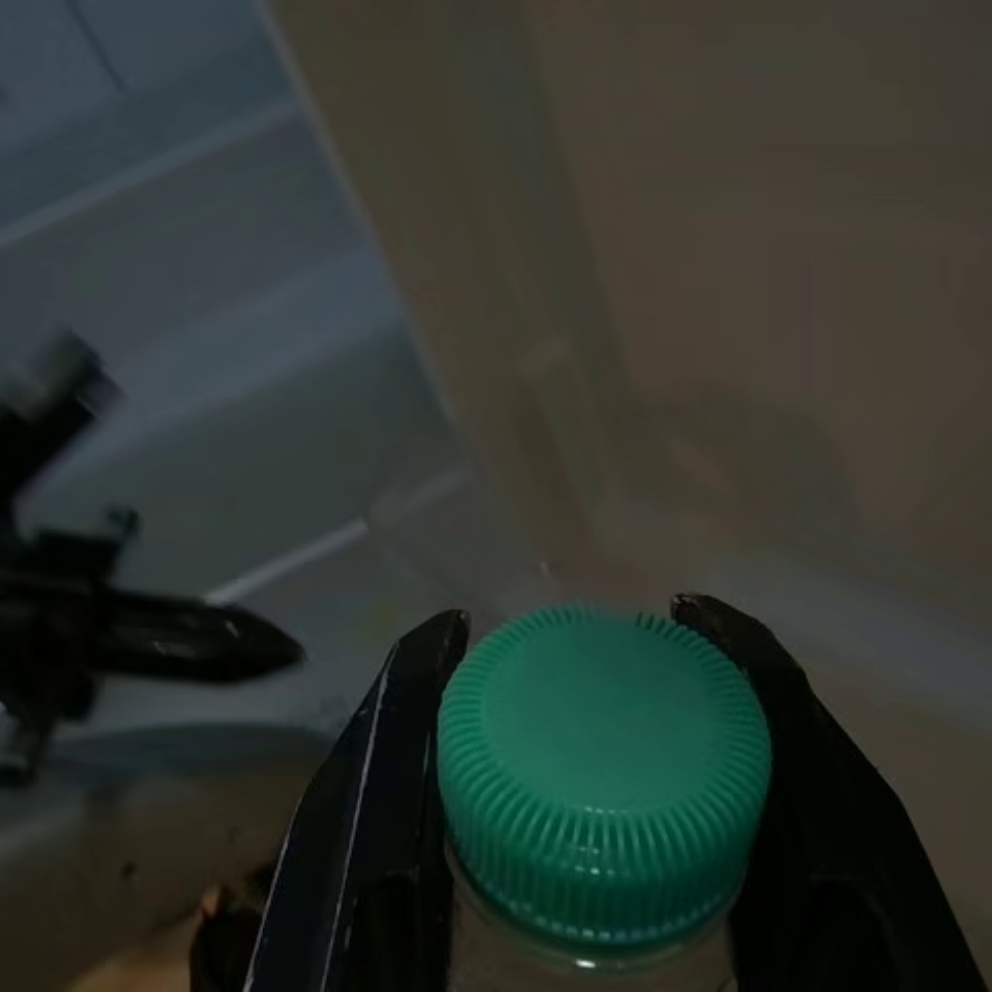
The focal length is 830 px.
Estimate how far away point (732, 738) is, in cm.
7.0
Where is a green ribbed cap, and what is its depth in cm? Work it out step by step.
Pixel: (606, 738)
Endpoints: (604, 610), (604, 945)
Size in pixels = 945 - 610 = 335 px
Physical size: about 2.9 cm
Depth = focal length * physical size / size in pixels = 830 * 2.9 / 335 = 7.2 cm
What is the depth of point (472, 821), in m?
0.066
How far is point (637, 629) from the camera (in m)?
0.080
